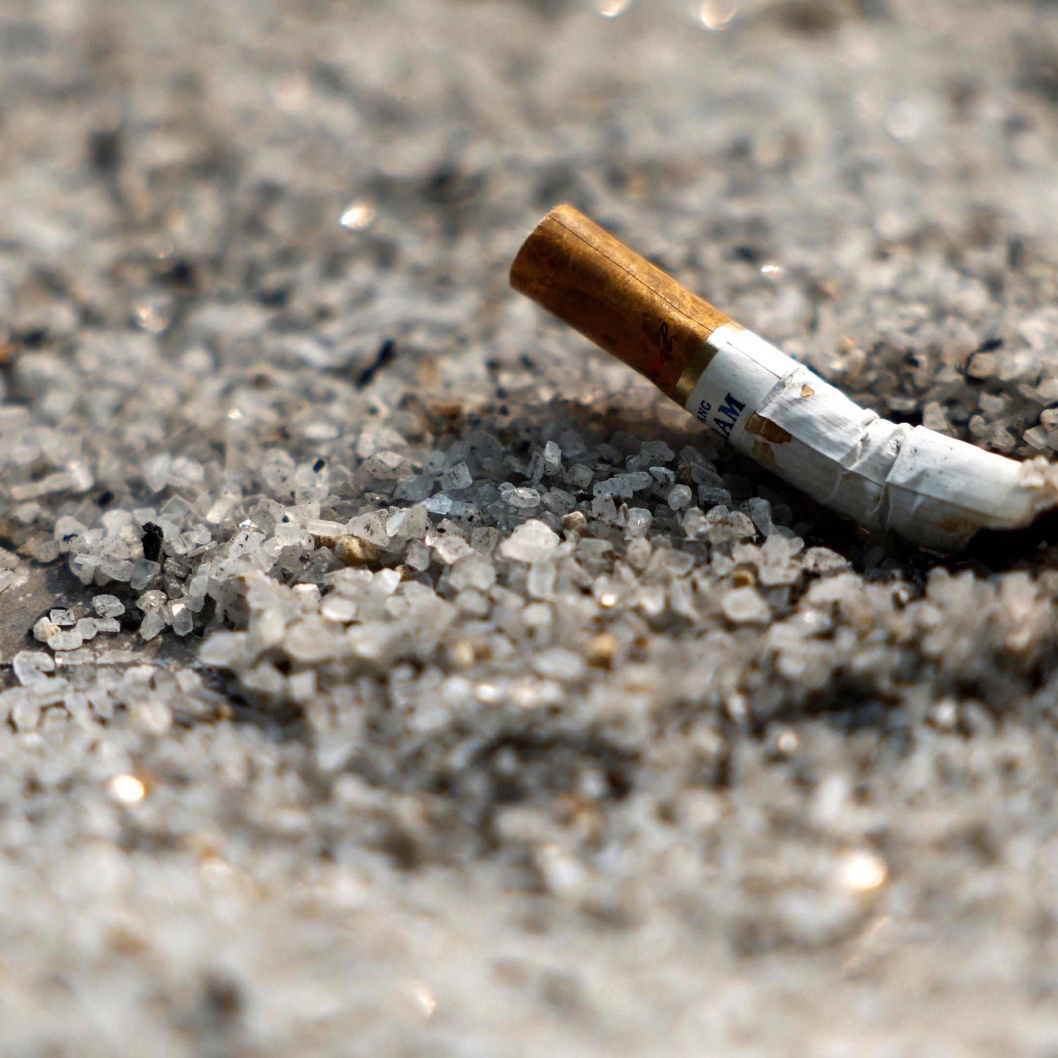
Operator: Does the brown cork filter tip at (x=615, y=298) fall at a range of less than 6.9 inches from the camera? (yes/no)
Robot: yes
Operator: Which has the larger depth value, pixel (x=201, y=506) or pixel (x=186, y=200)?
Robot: Pixel (x=186, y=200) is the more distant one.
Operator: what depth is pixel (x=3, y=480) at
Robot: I'd estimate 5.5 inches.
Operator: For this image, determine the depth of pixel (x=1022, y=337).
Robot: It's about 5.4 inches away.
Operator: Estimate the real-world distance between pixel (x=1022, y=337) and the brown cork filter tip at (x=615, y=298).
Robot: About 1.6 inches, straight-line.
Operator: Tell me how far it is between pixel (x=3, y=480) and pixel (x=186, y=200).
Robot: Best guess: 1.8 inches.
